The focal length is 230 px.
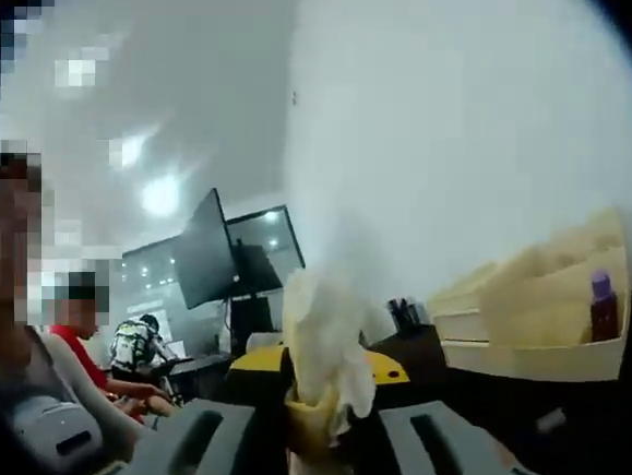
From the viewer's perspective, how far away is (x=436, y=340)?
522 mm

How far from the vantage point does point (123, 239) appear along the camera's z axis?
2.24 m

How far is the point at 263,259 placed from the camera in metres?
1.54

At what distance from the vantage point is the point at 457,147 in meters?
0.44

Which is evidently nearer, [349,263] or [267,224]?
[349,263]

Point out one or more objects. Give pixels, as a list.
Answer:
- purple bottle [601, 306]

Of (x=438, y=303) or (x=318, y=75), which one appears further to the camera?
(x=318, y=75)

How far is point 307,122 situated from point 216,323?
88.68 inches

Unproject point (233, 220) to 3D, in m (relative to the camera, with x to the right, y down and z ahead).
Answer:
(-1.063, -0.226, 2.830)

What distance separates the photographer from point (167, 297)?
2366mm

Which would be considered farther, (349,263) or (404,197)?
(349,263)

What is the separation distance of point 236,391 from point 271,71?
1.73 meters

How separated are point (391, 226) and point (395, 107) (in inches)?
16.80

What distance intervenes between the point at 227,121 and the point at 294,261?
1737mm

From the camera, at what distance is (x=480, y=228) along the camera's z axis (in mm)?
437

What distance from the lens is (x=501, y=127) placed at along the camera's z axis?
0.30 metres

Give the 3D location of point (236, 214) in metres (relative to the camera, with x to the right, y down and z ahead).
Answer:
(-0.988, -0.286, 2.745)

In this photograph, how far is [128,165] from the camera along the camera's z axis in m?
1.44
